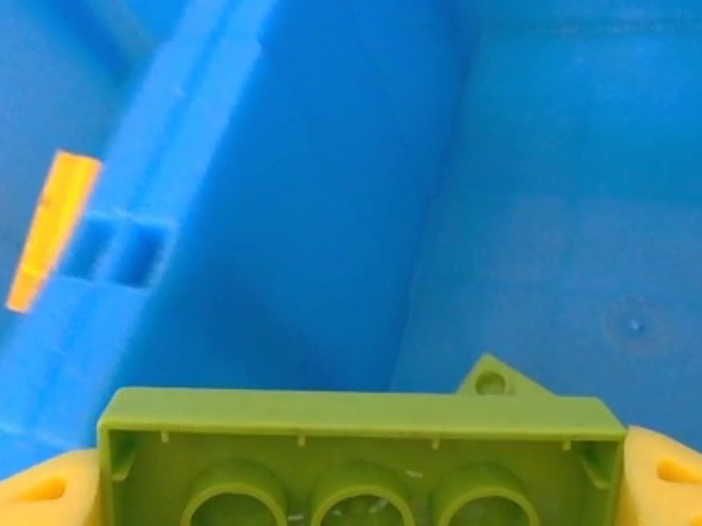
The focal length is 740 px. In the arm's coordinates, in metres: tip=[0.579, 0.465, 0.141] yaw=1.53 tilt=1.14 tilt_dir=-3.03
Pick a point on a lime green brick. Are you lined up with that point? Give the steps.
Lime green brick: pixel (281, 521)
Spot straight below the gripper: (354, 488)
Gap right in the picture: about -0.007 m
Gap up in the picture: about -0.005 m
Picture right, in the arm's axes = (cos(yaw), sin(yaw)) = (cos(1.53), sin(1.53)) = (0.041, 0.999)
Picture up, in the arm's axes = (-sin(yaw), cos(yaw)) = (-0.999, 0.041)
Move = gap right * picture right + gap up * picture up = -0.007 * (0.041, 0.999) + (-0.005) * (-0.999, 0.041) = (0.005, -0.007) m
New position = tip + move = (0.579, 0.465) + (0.005, -0.007) = (0.584, 0.458) m
Length of the move = sqrt(0.005^2 + (-0.007)^2) = 0.009 m
Lined up (within 0.02 m)? 0.009 < 0.02, so yes
